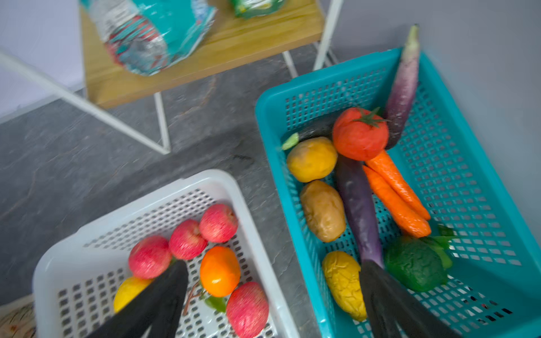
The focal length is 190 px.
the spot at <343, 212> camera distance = 289 millimetres
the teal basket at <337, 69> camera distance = 277 millimetres
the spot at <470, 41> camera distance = 228 millimetres
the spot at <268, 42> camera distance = 224 millimetres
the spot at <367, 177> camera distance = 321 millimetres
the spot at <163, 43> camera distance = 206 millimetres
